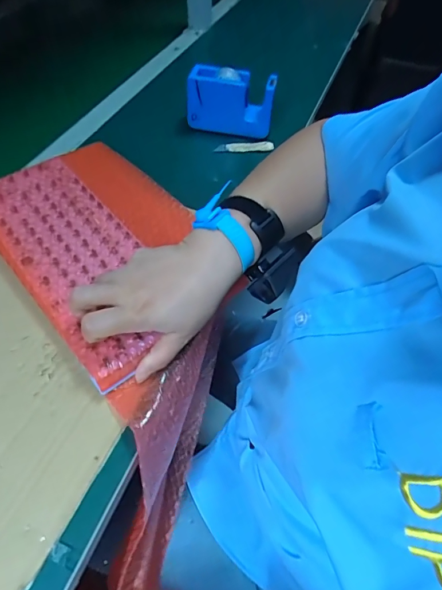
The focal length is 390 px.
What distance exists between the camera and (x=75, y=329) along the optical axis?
36.8cm

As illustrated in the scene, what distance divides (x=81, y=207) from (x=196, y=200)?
0.585ft

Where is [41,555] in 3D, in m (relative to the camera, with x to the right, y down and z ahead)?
(-0.131, 0.190, 0.283)

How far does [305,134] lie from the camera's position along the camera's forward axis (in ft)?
1.459

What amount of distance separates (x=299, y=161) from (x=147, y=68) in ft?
1.574

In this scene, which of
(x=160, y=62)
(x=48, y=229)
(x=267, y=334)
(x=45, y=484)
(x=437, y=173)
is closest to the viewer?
(x=437, y=173)

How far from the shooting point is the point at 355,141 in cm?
38.1

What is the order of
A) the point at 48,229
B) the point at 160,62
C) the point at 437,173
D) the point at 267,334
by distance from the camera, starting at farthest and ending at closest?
the point at 160,62 → the point at 267,334 → the point at 48,229 → the point at 437,173

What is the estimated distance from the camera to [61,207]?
45.7 centimetres

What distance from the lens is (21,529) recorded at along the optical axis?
0.291 meters

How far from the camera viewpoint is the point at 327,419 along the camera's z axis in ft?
0.734

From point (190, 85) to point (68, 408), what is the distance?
47.4cm

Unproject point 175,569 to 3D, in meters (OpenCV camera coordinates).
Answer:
(-0.054, 0.328, 0.463)

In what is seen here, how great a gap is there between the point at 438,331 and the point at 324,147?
0.904 feet

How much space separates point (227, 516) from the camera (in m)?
0.483

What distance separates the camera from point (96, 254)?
42.2 centimetres

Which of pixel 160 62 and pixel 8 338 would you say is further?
pixel 160 62

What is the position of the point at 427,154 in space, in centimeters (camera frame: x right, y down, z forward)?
(14.5, -9.9, 27.3)

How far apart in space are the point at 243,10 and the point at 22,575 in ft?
3.876

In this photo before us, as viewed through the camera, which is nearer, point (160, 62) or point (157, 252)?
point (157, 252)

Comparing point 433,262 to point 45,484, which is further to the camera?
point 45,484

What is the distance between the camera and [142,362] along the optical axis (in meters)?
0.348

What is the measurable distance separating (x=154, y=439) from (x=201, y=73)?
0.509 metres
